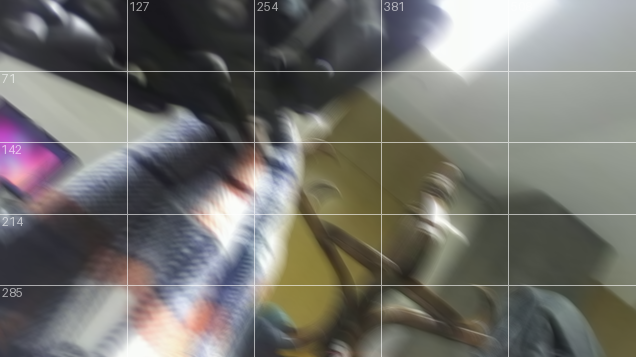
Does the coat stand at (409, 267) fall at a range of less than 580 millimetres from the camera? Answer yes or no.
yes
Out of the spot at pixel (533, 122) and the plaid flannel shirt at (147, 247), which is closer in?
the plaid flannel shirt at (147, 247)
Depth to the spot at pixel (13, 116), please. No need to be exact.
1944 millimetres
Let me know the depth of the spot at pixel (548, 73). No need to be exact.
996 millimetres
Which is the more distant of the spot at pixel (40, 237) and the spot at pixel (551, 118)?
the spot at pixel (551, 118)
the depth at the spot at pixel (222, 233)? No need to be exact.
138 millimetres
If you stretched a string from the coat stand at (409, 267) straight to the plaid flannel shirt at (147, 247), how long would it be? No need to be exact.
262 millimetres
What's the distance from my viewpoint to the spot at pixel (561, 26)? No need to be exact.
861 millimetres
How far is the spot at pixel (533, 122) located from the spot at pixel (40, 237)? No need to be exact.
1363 millimetres
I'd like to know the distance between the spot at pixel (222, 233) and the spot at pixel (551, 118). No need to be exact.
1280 millimetres
